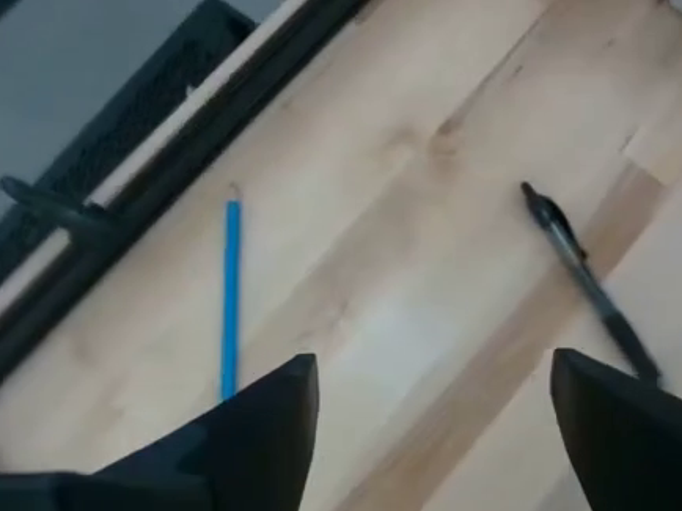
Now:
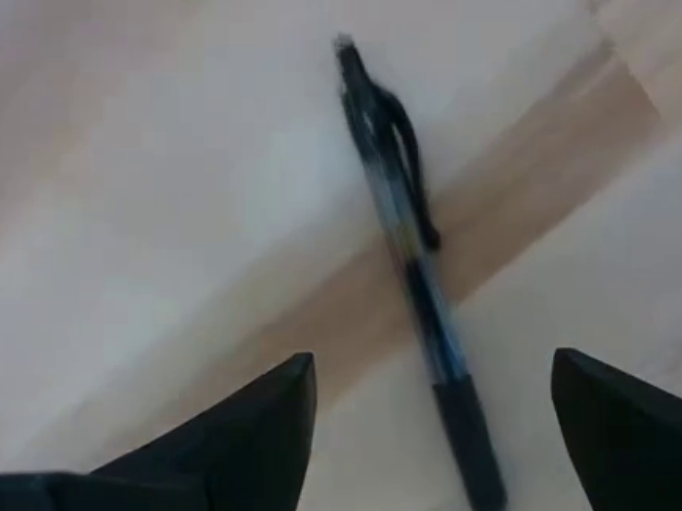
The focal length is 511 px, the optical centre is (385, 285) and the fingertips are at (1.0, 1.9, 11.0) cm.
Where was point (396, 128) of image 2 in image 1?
[554, 212]
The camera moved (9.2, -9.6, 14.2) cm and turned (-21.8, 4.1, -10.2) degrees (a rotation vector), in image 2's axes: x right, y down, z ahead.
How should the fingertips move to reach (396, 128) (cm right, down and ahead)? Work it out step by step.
In image 1: (554, 212)
Lens distortion: small
With the camera's turn undone = (554, 212) rotated by (21.8, -4.1, 10.2) degrees = (562, 30)
Disparity in x = 562 - 396 = 166 px
Pixels from centre = 562 - 385 = 177 px
Depth = (focal length * move right - pixels from centre * move ahead) / disparity = (511 * 9.2 - 177 * 14.2) / 166 = (4701.2 - 2513.4) / 166 = 2187.8 / 166 = 13.2 cm
Right of the camera = (x - centre x) * depth / focal length = (396 - 385) * 13.2 / 511 = 0.3 cm
Down from the camera = (y - centre y) * depth / focal length = (128 - 285) * 13.2 / 511 = -4.1 cm
Offset = (right, down, depth) - fingertips = (0.3, -4.1, 13.2) - (1.0, 1.9, 11.0) = (-0.7, -6.0, 2.2) cm
Is that point where the fingertips would close? no
